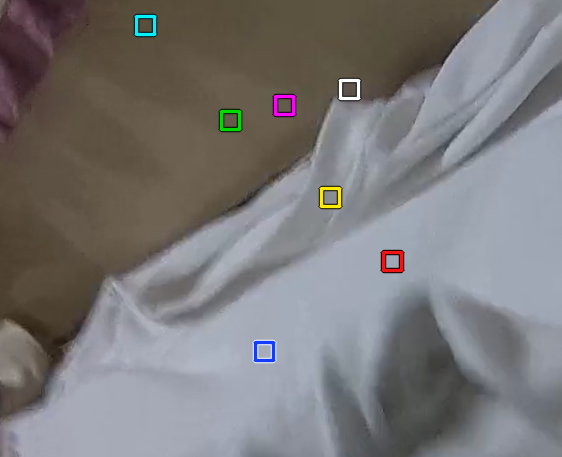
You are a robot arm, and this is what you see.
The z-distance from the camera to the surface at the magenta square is 0.423 m.
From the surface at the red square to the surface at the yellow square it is 0.061 m.
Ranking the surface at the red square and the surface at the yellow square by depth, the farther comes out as the surface at the yellow square.
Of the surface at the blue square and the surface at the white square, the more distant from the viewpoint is the surface at the white square.
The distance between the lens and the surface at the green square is 0.440 m.
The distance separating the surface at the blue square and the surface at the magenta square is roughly 0.186 m.
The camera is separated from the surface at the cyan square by 0.395 m.
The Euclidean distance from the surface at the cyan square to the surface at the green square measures 0.088 m.
